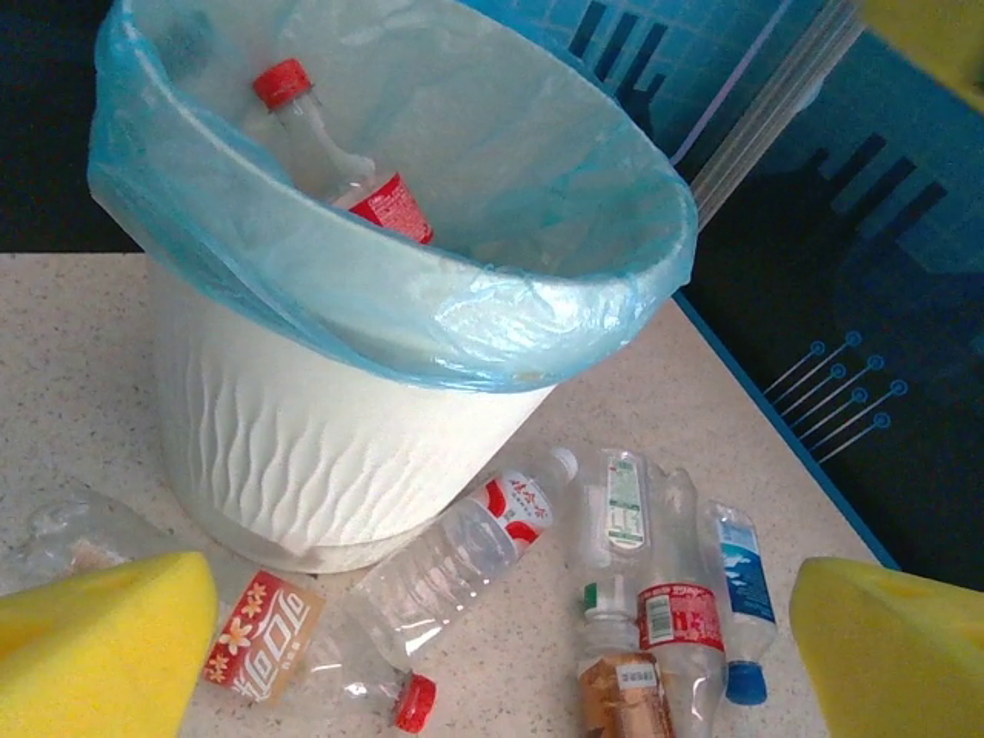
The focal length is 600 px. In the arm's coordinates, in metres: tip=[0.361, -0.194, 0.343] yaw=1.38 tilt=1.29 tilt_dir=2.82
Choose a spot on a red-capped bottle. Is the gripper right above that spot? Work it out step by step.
Red-capped bottle: at (331, 654)
Going straight down, the gripper lands: below the image
Offset right in the image ≈ 0.022 m
Offset up in the image ≈ 0.082 m
Image right, in the arm's axes = (cos(yaw), sin(yaw)) = (cos(1.38), sin(1.38)) = (0.190, 0.982)
Image up, in the arm's axes = (-sin(yaw), cos(yaw)) = (-0.982, 0.190)
Move = offset right × image right + offset up × image up = 0.022 × (0.190, 0.982) + 0.082 × (-0.982, 0.190) = (-0.076, 0.037) m
Goal = tip + move = (0.361, -0.194) + (-0.076, 0.037) = (0.285, -0.157) m
Distance to move = √((-0.076)² + 0.037²) = 0.085 m
Lined up (within 0.02 m)? 0.085 ≥ 0.02, so no
